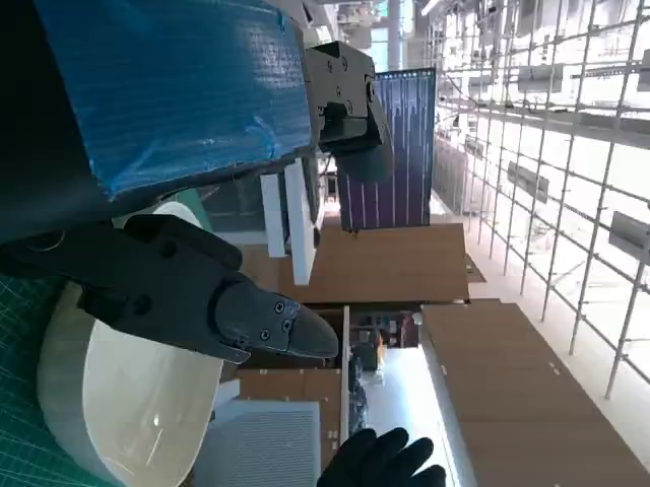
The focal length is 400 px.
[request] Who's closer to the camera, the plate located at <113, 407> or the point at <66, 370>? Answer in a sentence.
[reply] The point at <66, 370> is nearer.
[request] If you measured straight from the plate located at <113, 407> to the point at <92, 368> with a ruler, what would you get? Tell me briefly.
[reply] Somewhere around 4.7 cm.
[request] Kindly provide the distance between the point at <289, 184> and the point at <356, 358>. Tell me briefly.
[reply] approx 236.5 cm
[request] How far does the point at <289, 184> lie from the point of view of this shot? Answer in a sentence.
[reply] Its depth is about 135.9 cm.
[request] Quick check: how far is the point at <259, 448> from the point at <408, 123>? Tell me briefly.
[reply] Roughly 119.3 cm.
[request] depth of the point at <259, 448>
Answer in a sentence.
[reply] The depth is 103.8 cm.
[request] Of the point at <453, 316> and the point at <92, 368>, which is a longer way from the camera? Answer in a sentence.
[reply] It's the point at <453, 316>.
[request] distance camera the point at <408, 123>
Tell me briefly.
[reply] Roughly 148.8 cm from the viewpoint.
